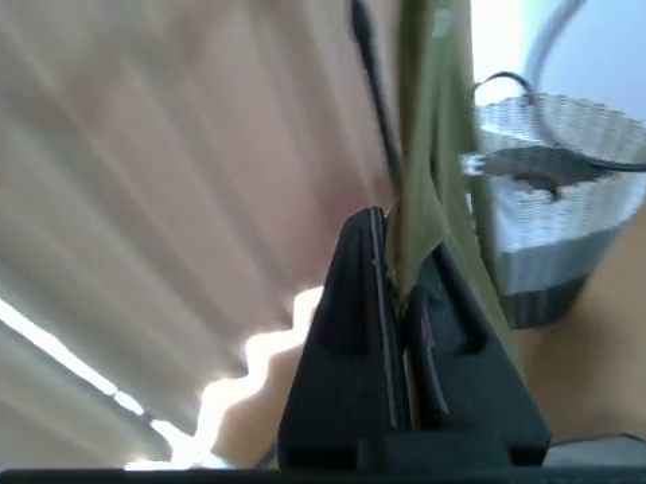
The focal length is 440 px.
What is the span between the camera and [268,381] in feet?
3.859

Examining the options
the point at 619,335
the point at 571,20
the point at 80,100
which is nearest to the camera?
the point at 80,100

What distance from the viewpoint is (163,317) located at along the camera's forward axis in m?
0.940

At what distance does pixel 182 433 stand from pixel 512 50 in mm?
1416

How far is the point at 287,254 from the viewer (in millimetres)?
1131

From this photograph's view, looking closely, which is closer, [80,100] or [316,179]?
[80,100]

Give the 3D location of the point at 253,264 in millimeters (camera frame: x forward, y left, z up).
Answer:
(1047, 162, -51)

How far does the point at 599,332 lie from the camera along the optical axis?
39.28 inches

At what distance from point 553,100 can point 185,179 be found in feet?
2.651

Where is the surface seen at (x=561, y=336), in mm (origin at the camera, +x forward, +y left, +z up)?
(1019, -577, -230)

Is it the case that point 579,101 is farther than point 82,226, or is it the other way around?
point 579,101

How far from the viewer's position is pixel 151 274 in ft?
2.861

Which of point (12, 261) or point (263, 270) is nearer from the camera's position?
point (12, 261)

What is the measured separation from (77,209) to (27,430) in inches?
18.09

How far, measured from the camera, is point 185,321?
0.975m

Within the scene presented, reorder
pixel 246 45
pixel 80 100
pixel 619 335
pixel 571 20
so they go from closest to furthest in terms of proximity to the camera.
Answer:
pixel 80 100 < pixel 246 45 < pixel 619 335 < pixel 571 20

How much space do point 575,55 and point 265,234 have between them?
1016mm

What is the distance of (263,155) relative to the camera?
96.0 cm

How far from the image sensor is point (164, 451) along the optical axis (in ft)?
3.502

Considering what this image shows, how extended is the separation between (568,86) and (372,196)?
689 millimetres

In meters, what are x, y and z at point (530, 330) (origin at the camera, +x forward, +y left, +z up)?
(1.049, -0.514, -0.218)

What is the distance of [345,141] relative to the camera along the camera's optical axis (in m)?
1.110

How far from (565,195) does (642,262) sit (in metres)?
0.554
